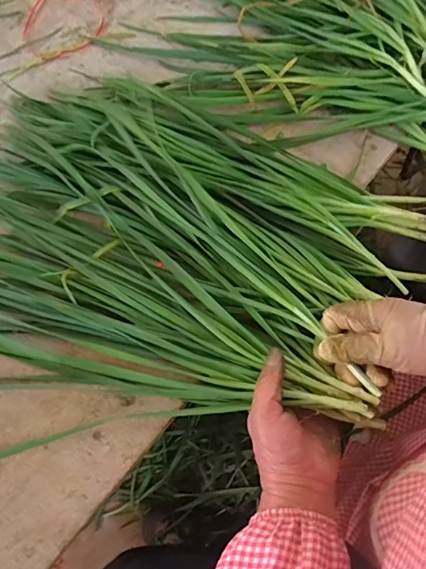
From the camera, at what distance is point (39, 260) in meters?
0.432

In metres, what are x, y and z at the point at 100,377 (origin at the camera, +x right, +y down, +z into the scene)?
(-0.098, 0.082, 0.396)

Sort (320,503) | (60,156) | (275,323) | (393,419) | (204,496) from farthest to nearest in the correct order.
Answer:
(204,496) > (393,419) > (60,156) > (275,323) > (320,503)

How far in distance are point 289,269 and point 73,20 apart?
41.4cm

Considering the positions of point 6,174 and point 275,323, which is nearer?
point 275,323

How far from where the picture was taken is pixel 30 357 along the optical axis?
40.9 cm

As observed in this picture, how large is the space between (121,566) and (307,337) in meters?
0.231

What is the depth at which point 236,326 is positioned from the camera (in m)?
0.389

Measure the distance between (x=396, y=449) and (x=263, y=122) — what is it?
1.228 feet

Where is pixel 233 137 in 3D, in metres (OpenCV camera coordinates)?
(0.021, -0.143, 0.472)

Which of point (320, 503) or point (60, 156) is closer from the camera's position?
point (320, 503)

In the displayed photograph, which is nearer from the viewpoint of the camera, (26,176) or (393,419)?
(26,176)

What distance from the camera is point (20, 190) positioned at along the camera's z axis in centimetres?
47.2

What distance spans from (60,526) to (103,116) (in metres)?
0.388

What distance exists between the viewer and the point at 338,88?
49.0cm

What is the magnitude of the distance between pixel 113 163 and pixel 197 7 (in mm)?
254

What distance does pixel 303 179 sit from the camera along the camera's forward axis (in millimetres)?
444

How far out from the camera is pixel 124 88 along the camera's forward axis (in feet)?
1.679

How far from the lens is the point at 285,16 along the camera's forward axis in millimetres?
545

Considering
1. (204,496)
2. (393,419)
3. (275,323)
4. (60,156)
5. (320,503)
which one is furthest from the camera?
(204,496)

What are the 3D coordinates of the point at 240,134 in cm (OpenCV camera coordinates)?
(2.8, -14.8, 47.7)

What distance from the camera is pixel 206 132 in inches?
18.76

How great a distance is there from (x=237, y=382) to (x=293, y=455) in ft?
0.251
